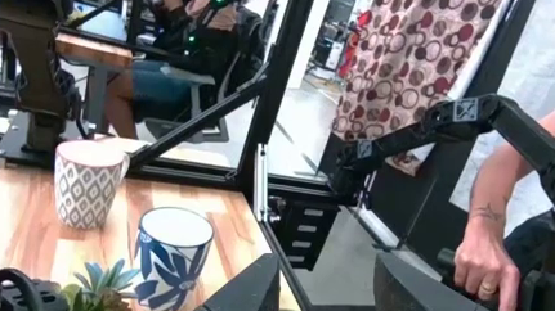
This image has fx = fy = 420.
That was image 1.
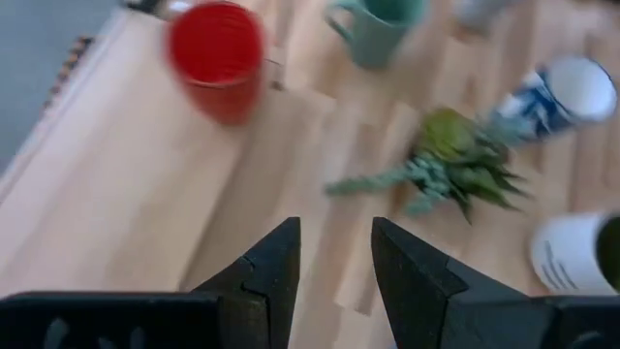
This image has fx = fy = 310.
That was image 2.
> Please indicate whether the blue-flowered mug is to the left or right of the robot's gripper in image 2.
Right
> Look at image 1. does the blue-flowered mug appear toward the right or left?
Left
